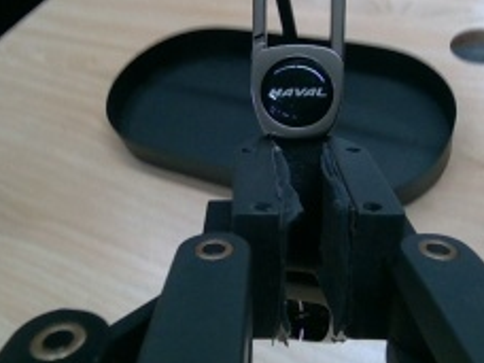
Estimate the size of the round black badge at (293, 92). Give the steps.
Real size ≈ 1.7 cm
Edges: (262, 92), (332, 92)
Size in pixels = 332 - 262 = 70 px
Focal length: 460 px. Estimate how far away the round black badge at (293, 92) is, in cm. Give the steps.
Distance = focal length × real size / size in pixels = 460 × 1.7 / 70 = 11.2 cm
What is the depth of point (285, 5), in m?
0.373
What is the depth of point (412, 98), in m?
0.379
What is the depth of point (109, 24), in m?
0.556
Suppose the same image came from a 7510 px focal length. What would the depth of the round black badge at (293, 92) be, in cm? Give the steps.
Distance = focal length × real size / size in pixels = 7510 × 1.7 / 70 = 182.4 cm
